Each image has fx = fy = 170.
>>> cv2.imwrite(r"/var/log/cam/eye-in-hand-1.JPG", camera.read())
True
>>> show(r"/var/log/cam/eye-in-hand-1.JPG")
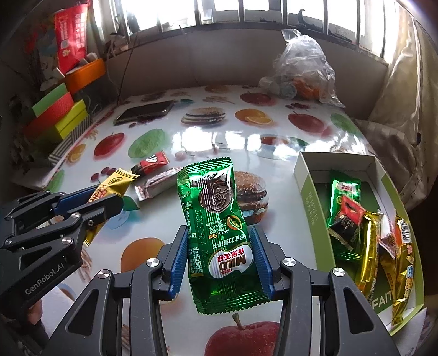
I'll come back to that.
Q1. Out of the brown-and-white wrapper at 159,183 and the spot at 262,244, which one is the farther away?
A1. The brown-and-white wrapper at 159,183.

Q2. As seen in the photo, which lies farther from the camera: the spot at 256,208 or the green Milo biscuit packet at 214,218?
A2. The spot at 256,208.

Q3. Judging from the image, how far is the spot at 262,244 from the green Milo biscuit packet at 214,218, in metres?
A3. 0.040 meters.

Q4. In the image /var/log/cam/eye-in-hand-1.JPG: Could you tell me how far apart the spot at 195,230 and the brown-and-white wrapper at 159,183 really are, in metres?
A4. 0.118 meters.

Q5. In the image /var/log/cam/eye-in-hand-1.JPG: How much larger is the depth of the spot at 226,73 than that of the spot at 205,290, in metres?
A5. 0.396 meters.

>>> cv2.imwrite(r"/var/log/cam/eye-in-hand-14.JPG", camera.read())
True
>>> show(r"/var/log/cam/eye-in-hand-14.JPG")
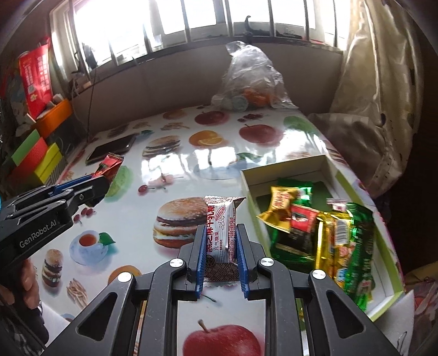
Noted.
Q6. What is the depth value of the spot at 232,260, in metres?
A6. 0.099 meters.

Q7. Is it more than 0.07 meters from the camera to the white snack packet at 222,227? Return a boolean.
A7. True

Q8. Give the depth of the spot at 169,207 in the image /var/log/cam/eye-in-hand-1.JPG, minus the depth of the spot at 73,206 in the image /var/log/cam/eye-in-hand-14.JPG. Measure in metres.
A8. 0.104 meters.

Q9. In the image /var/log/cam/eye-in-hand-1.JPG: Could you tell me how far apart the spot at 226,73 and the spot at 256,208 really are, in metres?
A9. 0.478 meters.

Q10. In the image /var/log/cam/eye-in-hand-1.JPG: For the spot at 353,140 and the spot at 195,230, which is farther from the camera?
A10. The spot at 353,140.

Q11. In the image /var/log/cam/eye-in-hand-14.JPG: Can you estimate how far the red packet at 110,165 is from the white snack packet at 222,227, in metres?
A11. 0.131 meters.

